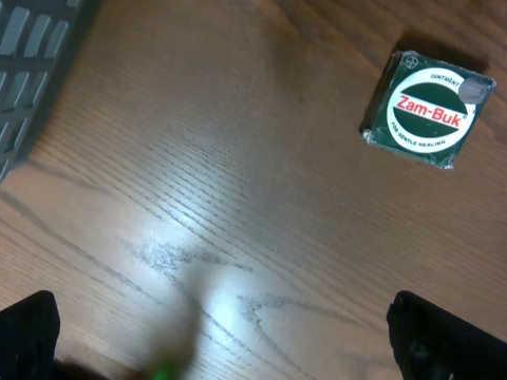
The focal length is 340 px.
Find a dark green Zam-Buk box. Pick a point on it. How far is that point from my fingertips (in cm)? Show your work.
Where the fingertips would meet: at (216, 312), depth ≈ 9.5 cm
Dark green Zam-Buk box: at (430, 98), depth ≈ 22.7 cm
Forward = object depth − fingertip depth = 22.7 − 9.5 = 13.2 cm
Right of the fingertips ≈ 14.1 cm
Down from the fingertips ≈ -9.5 cm
Total distance = √(forward² + right² + down²) = √(13.2² + 14.1² + (-9.5)²) = 21.5 cm
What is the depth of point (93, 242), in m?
0.320
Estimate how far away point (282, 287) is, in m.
0.305
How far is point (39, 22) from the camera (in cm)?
19.5
